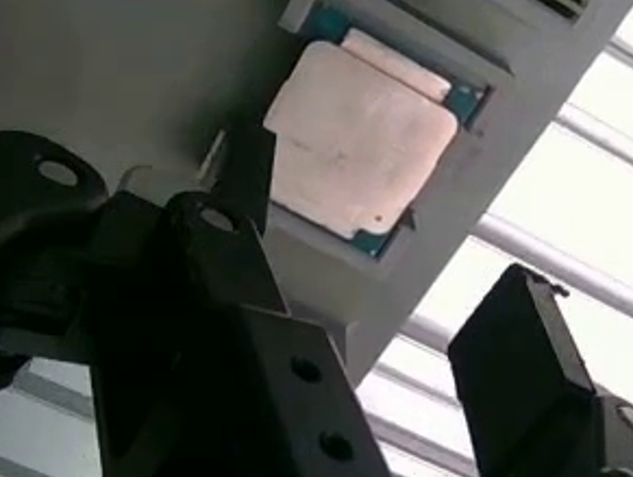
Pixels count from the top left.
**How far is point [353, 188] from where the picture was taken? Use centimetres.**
22.2 centimetres

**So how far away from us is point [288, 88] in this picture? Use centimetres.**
21.1 centimetres

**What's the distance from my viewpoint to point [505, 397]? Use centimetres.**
13.6 centimetres

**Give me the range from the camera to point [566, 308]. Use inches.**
10.3 inches

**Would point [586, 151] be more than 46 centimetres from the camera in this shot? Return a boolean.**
False

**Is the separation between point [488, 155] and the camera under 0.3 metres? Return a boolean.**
True

